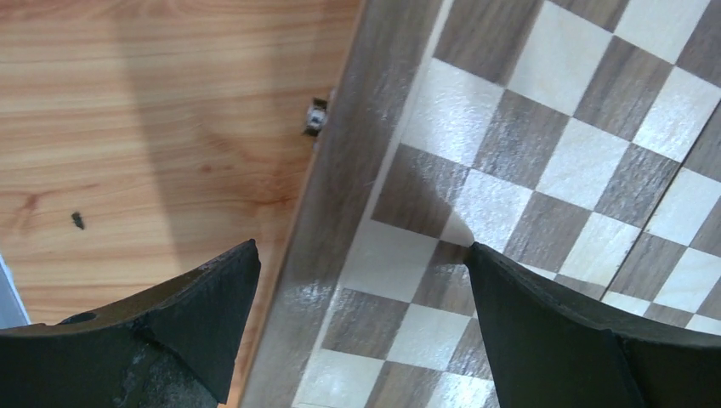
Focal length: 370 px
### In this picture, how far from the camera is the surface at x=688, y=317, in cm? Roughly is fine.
18

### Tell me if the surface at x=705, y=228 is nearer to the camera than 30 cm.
yep

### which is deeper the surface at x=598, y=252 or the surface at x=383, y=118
surface at x=598, y=252

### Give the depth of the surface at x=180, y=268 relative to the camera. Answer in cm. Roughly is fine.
16

